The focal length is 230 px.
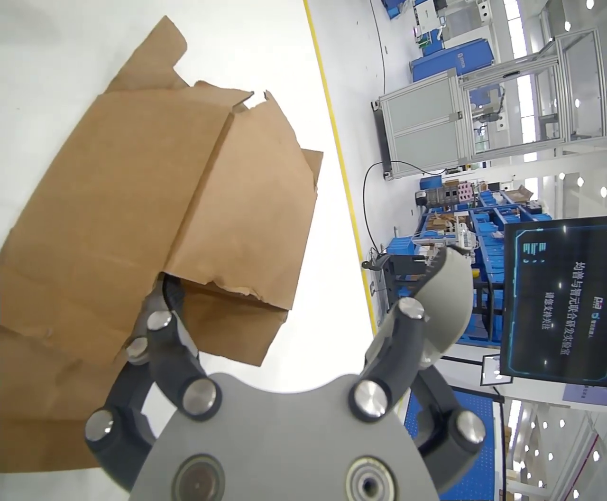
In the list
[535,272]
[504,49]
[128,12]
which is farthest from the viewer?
[504,49]

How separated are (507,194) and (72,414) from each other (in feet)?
22.390

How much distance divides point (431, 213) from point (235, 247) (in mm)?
6374

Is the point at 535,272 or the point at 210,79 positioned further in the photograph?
the point at 535,272

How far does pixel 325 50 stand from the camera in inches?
70.97

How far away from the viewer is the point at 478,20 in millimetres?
4698

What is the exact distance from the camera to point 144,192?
101 mm

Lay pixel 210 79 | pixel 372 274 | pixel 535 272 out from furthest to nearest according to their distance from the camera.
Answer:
pixel 372 274, pixel 535 272, pixel 210 79

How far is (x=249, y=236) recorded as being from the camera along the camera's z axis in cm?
12.3

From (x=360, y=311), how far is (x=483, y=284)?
2035 millimetres

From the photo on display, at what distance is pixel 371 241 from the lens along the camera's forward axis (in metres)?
2.289

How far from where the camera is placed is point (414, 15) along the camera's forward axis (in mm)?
5722

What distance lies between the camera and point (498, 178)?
16.692 ft

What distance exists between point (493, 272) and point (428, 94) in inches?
84.95

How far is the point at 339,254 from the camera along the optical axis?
0.347 m

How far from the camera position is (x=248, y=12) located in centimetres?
22.2

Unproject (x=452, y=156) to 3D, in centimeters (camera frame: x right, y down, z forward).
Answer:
(178.5, -94.1, 240.9)

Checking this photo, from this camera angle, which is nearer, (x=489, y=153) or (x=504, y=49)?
(x=489, y=153)

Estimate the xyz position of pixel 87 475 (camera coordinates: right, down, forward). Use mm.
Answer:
(-115, 134, 115)

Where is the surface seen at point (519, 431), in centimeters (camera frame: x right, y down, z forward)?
(289.6, 237.6, 247.9)

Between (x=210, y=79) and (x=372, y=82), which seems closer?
(x=210, y=79)

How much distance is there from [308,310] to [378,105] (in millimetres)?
3230

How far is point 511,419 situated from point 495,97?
4.273 metres
